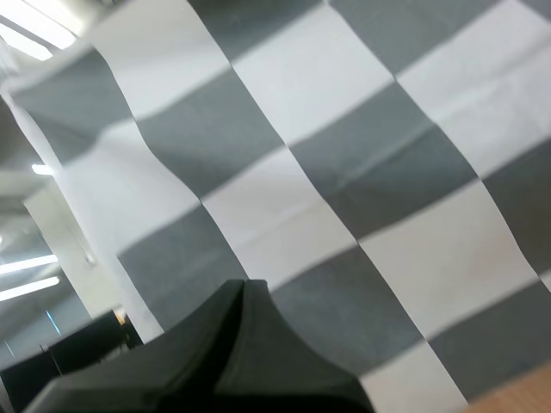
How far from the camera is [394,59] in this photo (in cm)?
40.1

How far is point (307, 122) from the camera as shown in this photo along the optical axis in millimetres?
421

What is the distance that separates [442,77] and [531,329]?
0.32 metres

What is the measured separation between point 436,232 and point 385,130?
0.14m

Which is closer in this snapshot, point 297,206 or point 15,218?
point 297,206

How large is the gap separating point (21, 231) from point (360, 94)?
5.12 metres

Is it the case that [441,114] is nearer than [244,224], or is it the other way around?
[441,114]

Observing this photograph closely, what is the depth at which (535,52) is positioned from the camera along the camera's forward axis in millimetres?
364

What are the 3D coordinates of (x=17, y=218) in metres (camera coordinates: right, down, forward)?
(-3.339, 0.167, 4.190)

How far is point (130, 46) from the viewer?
46.5 centimetres

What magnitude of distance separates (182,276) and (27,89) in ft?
1.21

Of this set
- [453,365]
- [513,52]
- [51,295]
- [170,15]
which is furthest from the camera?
[51,295]

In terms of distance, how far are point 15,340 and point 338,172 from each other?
538.8 centimetres

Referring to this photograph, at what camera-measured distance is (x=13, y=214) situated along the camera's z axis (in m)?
4.17

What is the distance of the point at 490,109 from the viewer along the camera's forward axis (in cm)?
37.2

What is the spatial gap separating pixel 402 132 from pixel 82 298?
4.61 m

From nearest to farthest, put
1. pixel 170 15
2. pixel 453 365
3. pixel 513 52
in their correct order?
pixel 513 52 → pixel 453 365 → pixel 170 15

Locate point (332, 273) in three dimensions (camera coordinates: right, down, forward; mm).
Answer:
(67, 89, 440)

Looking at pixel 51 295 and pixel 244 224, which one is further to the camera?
pixel 51 295

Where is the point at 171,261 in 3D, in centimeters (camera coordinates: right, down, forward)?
(-15.4, 7.8, 46.9)

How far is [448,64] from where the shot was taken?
386 mm

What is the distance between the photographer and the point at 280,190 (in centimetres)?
43.6

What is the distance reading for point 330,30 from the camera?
419mm
